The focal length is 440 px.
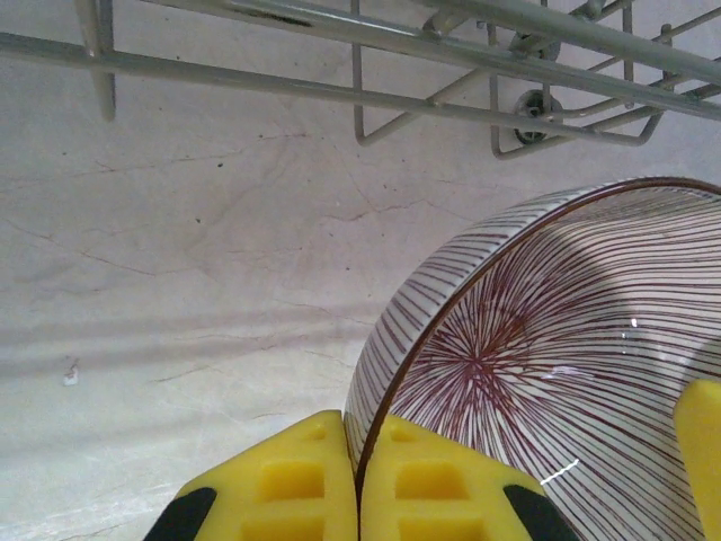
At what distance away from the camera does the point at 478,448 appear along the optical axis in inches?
5.26

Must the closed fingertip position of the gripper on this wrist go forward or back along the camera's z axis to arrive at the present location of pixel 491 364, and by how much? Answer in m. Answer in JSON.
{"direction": "forward", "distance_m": 0.041}

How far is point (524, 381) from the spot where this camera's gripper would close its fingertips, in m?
0.068

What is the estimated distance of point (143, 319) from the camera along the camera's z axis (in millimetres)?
202

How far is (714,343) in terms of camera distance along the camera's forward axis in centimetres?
12.5

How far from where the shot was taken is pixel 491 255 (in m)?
0.075

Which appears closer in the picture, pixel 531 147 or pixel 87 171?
pixel 87 171

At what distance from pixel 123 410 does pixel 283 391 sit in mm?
74

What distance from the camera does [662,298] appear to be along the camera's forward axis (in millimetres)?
125

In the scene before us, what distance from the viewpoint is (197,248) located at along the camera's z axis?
21.4cm

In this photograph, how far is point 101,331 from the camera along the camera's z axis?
19.5 centimetres

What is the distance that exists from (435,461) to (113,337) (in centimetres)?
17.5

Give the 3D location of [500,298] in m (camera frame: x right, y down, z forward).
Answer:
(0.041, 0.007, 0.124)

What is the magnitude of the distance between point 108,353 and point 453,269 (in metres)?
0.176

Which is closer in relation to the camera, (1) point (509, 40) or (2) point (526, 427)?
(2) point (526, 427)

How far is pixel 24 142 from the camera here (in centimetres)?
18.4

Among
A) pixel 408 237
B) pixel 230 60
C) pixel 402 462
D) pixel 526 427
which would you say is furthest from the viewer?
pixel 408 237

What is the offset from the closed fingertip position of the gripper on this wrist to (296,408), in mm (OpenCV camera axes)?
(-31, 37, 140)

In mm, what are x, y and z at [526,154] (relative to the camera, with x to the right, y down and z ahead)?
(122, -82, 310)

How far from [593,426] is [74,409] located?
7.94 inches

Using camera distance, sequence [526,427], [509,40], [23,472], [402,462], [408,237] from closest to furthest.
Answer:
[402,462] → [526,427] → [23,472] → [408,237] → [509,40]

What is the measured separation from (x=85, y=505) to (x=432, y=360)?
17.1 centimetres

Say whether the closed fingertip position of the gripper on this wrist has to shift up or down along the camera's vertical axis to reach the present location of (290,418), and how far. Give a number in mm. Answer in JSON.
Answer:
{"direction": "down", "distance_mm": 41}

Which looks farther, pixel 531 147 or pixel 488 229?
pixel 531 147

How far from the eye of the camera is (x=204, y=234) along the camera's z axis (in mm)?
215

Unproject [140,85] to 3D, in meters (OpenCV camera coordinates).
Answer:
(-0.100, -0.087, 0.204)
